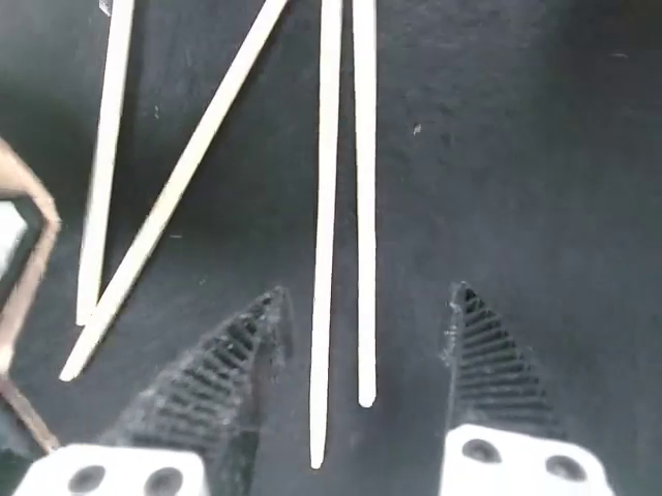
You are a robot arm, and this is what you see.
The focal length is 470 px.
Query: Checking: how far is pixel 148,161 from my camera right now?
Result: Approx. 17.5cm
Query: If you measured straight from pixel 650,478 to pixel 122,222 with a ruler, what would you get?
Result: Approx. 23.6cm
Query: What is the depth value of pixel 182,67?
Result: Approx. 17.4cm
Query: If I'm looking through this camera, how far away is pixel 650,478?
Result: Approx. 19.2cm
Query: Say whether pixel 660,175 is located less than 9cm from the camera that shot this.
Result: Nope
